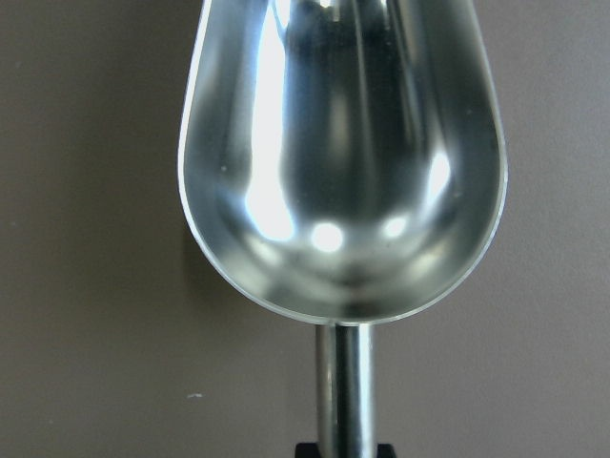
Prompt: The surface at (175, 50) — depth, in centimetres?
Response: 16.7 centimetres

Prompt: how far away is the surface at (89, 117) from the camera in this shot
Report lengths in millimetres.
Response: 168 millimetres

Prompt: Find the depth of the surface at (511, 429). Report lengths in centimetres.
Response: 18.7 centimetres

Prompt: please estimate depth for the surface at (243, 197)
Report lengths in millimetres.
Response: 129 millimetres

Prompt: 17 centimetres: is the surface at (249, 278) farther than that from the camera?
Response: no

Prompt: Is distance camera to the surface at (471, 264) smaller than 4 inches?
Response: no

